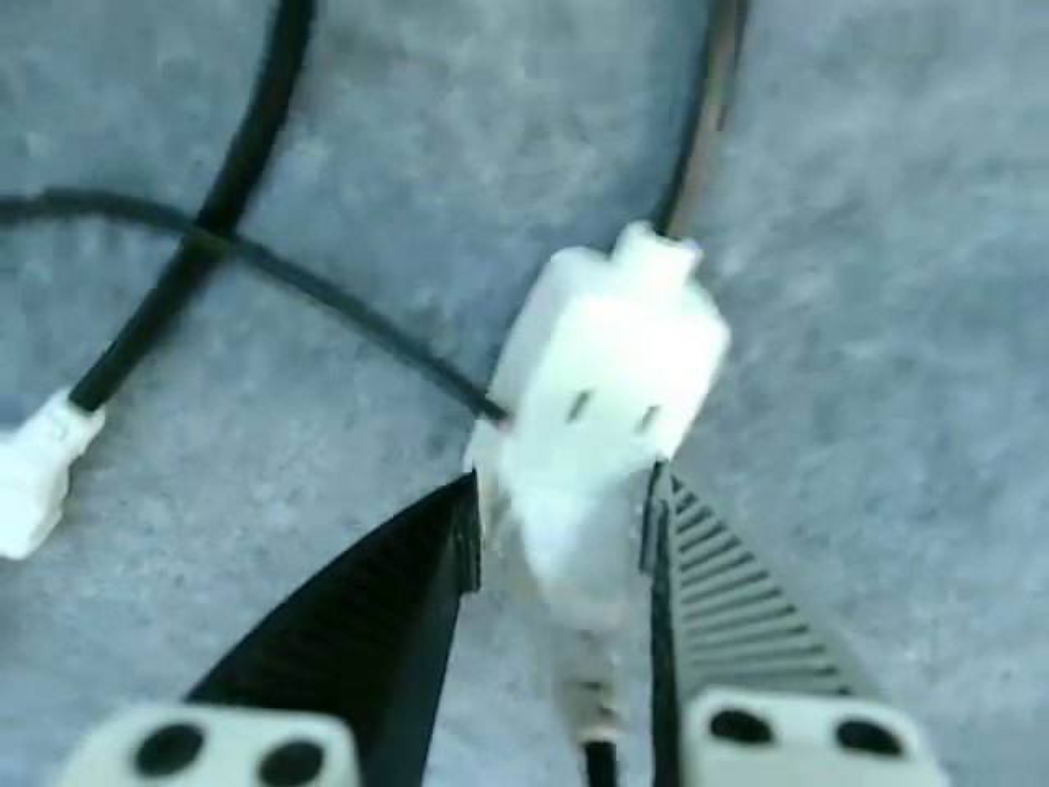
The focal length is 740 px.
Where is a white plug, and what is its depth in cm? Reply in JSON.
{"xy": [617, 343], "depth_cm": 11.8}
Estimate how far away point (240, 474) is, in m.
0.153
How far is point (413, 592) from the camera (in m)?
0.102
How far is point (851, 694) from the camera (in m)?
0.080
